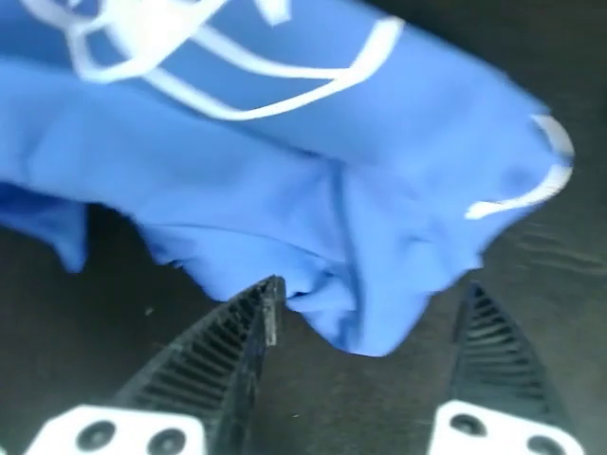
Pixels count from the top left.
distance camera to pixel (547,270) ... 22.1 cm
viewer distance to the blue shirt at pixel (285,179) ... 20.8 cm
camera-nearest of pixel (321,142) and pixel (468,422) ... pixel (468,422)
sensor-to-pixel (256,240) distance ... 21.4 cm
